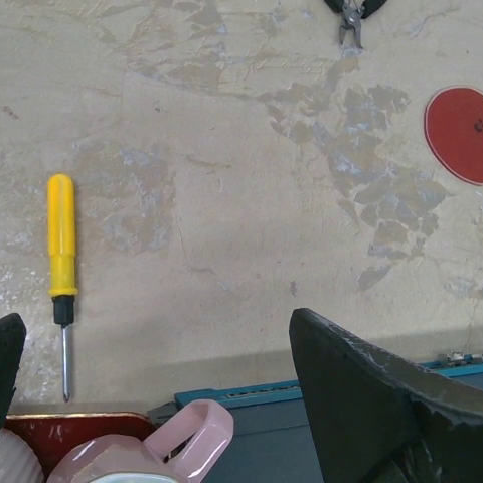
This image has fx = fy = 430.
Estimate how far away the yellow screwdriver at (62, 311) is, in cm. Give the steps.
Physical span ≈ 14.9 cm
Endpoints: (61, 173), (64, 401)
Span in the image = sqrt((64 - 61)^2 + (401 - 173)^2) = 228 px
Distance = focal length * physical span / span in the image = 430 * 14.9 / 228 = 28.1 cm
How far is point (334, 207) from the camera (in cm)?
33.3
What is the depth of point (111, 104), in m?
0.32
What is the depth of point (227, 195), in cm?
32.0
